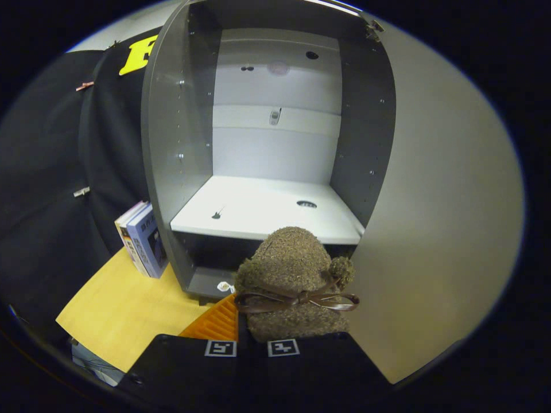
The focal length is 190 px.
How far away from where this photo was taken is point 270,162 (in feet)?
1.668

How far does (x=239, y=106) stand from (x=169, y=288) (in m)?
0.638

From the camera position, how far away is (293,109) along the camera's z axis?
0.428 meters

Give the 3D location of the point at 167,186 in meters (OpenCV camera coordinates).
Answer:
(-0.176, -0.040, 0.270)

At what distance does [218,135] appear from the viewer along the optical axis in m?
0.463

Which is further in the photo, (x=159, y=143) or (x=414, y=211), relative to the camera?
(x=159, y=143)

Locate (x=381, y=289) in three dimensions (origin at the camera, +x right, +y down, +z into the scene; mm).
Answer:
(156, 131, 211)

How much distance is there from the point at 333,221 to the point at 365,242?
0.079 meters

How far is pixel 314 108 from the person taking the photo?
1.395 ft

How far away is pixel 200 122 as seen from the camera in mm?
364

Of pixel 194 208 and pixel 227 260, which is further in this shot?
pixel 227 260

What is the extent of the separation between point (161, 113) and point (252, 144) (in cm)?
29.0

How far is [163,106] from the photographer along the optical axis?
0.213m

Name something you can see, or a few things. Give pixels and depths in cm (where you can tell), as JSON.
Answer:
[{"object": "small pompom", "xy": [341, 269]}, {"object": "white shelf", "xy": [261, 209], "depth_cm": 36.0}, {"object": "thin dark ribbon bow", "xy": [298, 299], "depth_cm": 10.6}, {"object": "shoe cabinet", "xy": [175, 143], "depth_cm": 27.6}, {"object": "yellow bench", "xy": [129, 310], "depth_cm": 33.9}]

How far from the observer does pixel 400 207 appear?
8.39 inches

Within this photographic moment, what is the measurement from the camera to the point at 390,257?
21.6 cm

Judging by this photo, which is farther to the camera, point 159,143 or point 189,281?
point 189,281

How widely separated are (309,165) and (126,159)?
0.774 metres
